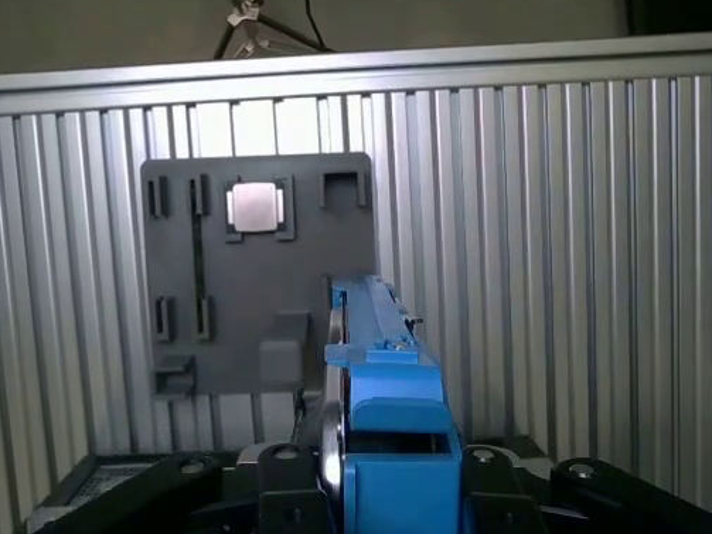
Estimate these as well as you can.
Q: Could you figure out which of pixel (677, 166) and pixel (166, 33) is farther away?
A: Pixel (166, 33).
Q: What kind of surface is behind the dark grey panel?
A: It is a ridged, silver-coloured metal wall.
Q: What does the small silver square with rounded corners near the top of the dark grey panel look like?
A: It looks like a computer processor chip.
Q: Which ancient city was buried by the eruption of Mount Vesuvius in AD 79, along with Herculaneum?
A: Pompeii
Q: How far is pixel (303, 506) from the spot seen at (381, 383)?
A: 0.033 metres.
Q: what is distance of the spot seen at (381, 383) to the camera
A: 0.121 metres.
Q: Which object lies further away from the lens, pixel (106, 424) or pixel (191, 469)?
A: Pixel (106, 424).
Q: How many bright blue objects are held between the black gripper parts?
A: One
